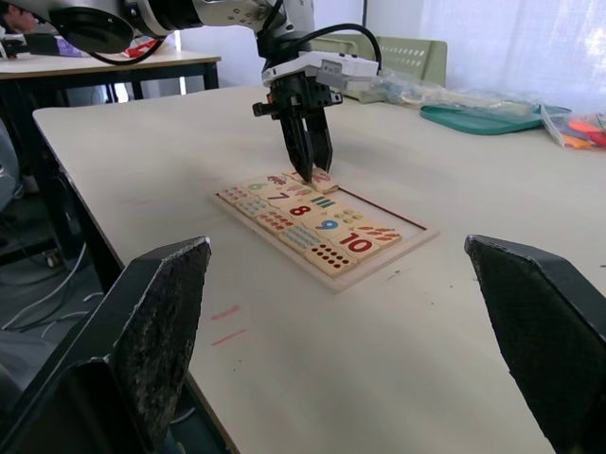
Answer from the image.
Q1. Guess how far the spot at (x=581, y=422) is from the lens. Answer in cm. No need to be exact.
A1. 6 centimeters

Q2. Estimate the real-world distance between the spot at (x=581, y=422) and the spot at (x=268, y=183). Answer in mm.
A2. 364 millimeters

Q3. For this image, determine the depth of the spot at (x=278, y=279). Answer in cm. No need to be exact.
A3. 27 centimeters

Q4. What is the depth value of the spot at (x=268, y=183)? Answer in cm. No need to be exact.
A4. 41 centimeters

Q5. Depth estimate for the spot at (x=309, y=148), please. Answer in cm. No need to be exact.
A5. 39 centimeters

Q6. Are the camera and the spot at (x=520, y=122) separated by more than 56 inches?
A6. no

